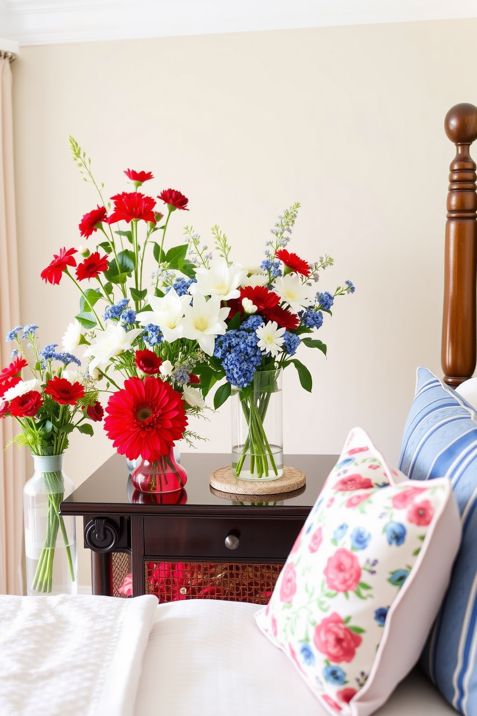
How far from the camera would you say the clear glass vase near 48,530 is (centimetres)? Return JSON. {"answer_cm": 207.0}
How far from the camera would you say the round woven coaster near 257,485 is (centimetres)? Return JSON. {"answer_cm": 201.2}
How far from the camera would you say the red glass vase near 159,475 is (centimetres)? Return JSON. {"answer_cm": 202.8}
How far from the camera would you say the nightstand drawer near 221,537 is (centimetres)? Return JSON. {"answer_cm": 199.6}
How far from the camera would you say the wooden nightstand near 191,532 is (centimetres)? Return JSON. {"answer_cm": 200.2}
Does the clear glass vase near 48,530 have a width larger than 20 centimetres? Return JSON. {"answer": false}
